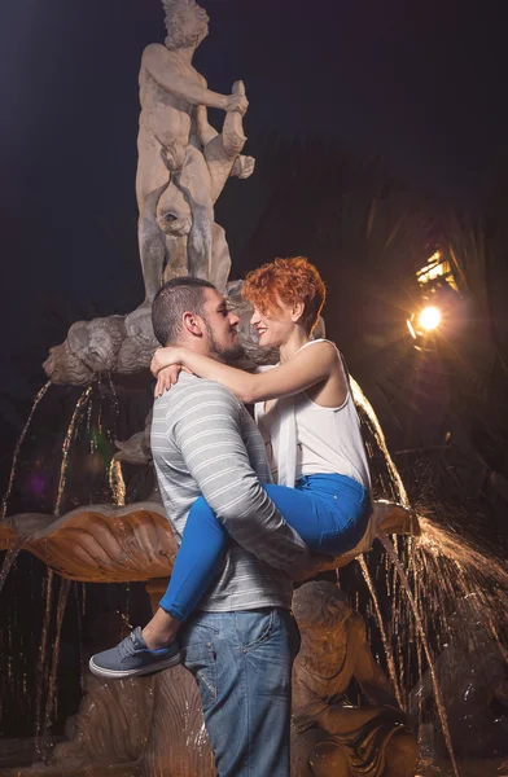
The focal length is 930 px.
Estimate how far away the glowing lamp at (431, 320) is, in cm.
952.3
